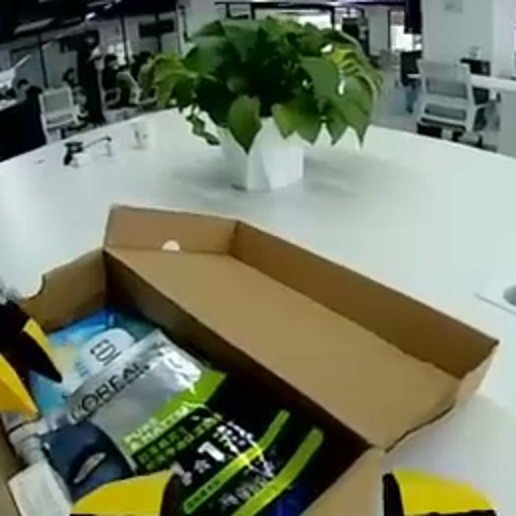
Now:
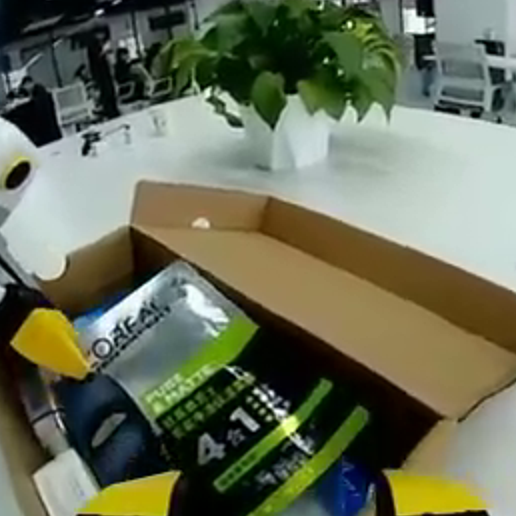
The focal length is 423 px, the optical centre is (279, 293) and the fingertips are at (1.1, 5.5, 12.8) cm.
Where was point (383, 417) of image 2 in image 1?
[334, 438]
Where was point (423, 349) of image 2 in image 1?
[367, 378]
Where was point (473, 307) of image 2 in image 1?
[424, 336]
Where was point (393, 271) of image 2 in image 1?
[351, 299]
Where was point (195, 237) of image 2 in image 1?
[164, 260]
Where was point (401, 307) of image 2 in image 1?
[355, 334]
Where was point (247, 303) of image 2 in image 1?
[207, 330]
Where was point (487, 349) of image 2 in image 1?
[434, 376]
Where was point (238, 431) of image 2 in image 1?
[204, 461]
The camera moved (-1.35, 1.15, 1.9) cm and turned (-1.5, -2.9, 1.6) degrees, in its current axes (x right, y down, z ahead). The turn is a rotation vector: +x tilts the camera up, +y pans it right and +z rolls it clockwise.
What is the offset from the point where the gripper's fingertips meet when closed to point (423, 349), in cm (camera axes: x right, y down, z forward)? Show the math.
In image 1: (367, 378)
Lens distortion: too large to triangulate
Depth by eye ≈ 22.6 cm
Right of the camera ≈ 8.1 cm
Down from the camera ≈ 3.1 cm
From the fingertips = (right, down, depth) - fingertips = (8.1, 3.1, 22.6) - (1.1, 5.5, 12.8) = (7.0, -2.4, 9.8) cm
Between the fingers? no
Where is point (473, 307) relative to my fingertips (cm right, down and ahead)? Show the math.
In image 1: (424, 336)
Lens distortion: too large to triangulate
Depth by eye ≈ 28.7 cm
Right of the camera ≈ 14.2 cm
Down from the camera ≈ 1.0 cm
From the fingertips = (right, down, depth) - fingertips = (14.2, 1.0, 28.7) - (1.1, 5.5, 12.8) = (13.1, -4.5, 15.9) cm
Between the fingers? no
